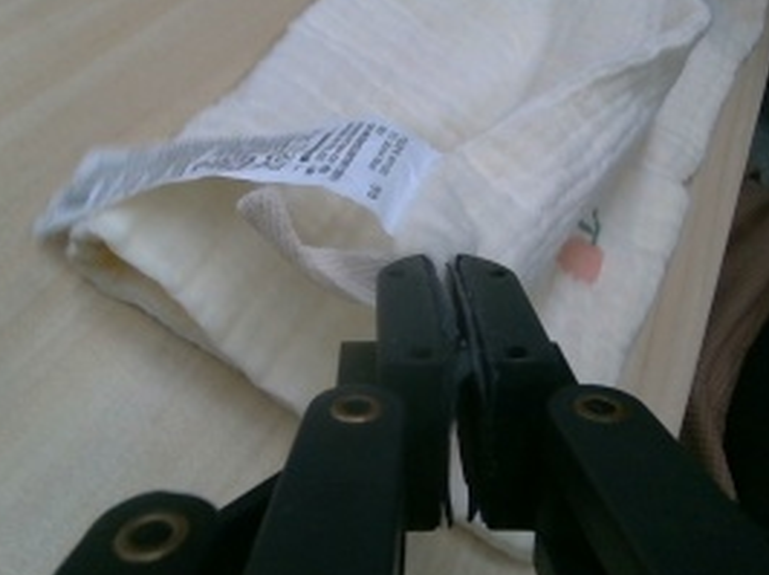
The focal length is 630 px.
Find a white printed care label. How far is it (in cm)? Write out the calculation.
Pixel: (357, 160)
Opposite edges: (76, 178), (425, 175)
Size in pixels = √((425 - 76)² + (178 - 175)²) = 349 px
True size ≈ 8.6 cm
Distance from the camera = focal length · true size / size in pixels = 630 · 8.6 / 349 = 15.5 cm
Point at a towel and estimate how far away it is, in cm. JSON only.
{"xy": [533, 44], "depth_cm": 22.2}
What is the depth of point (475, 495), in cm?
8.4
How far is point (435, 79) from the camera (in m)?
0.203
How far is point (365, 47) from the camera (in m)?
0.203
